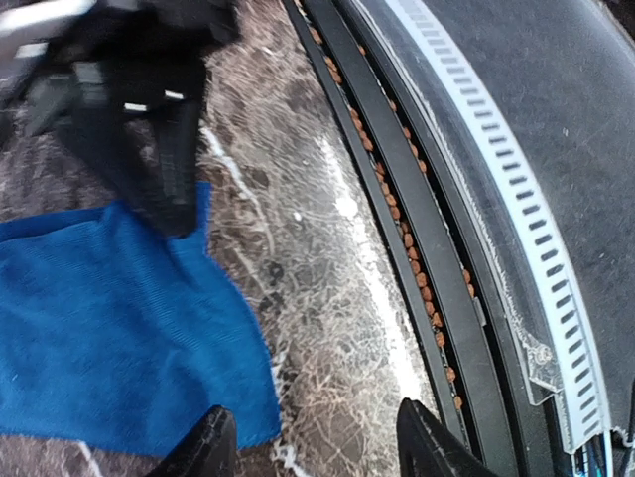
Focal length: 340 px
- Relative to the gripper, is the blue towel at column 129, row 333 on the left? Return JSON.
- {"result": true}
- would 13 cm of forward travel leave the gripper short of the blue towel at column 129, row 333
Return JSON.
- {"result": false}
